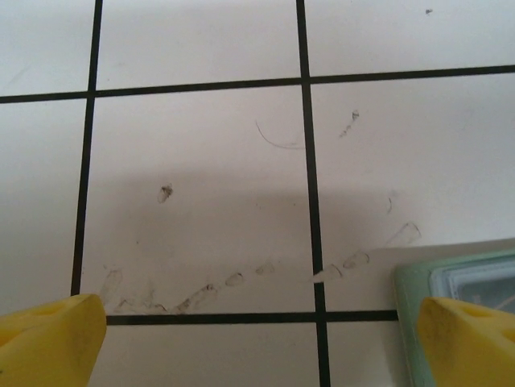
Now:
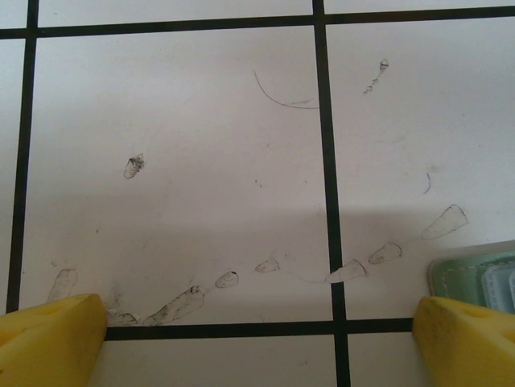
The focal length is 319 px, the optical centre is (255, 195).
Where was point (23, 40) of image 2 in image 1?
[85, 100]
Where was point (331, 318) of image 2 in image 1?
[313, 310]
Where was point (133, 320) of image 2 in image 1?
[163, 310]
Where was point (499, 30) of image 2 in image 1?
[444, 87]
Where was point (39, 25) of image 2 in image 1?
[97, 88]
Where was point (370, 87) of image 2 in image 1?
[344, 132]
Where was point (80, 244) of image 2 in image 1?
[124, 252]
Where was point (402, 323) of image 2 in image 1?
[369, 314]
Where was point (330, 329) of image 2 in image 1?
[313, 318]
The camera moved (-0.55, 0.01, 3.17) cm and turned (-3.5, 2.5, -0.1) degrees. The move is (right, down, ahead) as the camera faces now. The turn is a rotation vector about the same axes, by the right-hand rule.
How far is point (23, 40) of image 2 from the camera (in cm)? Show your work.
Match in image 1: (85, 100)
Lens distortion: small
With the camera's turn undone = (85, 100) rotated by (3.5, -2.5, 0.1) degrees = (63, 75)
Disparity in x = 63 − 23 = 40 px
Pixels from centre = 63 − 255 = -192 px
Depth = (focal length × move right − pixels from centre × move ahead) ÷ disparity = (319 × (-0.55) − (-192) × 3.17) ÷ 40 = (-175.45 − (-608.64)) ÷ 40 = 433.19 ÷ 40 = 10.8 cm
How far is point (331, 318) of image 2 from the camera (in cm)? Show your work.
Match in image 1: (313, 310)
Lens distortion: small
With the camera's turn undone = (313, 310) rotated by (3.5, -2.5, 0.1) degrees = (298, 288)
Disparity in x = 298 − 331 = -33 px
Pixels from centre = 298 − 255 = 43 px
Depth = (focal length × move right − pixels from centre × move ahead) ÷ disparity = (319 × (-0.55) − 43 × 3.17) ÷ (-33) = (-175.45 − 136.31) ÷ (-33) = -311.76 ÷ (-33) = 9.4 cm
